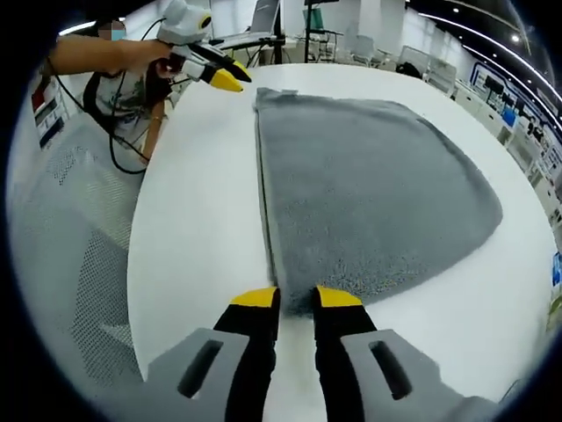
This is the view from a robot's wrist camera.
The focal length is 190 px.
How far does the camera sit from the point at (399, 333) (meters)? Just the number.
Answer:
0.106
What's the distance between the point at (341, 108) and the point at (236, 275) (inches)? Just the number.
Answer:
13.0
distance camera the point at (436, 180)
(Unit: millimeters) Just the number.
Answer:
204
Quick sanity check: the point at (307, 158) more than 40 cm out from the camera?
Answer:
no
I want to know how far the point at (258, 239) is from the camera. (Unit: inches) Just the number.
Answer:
6.3
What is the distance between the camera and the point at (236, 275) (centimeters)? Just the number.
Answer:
14.1
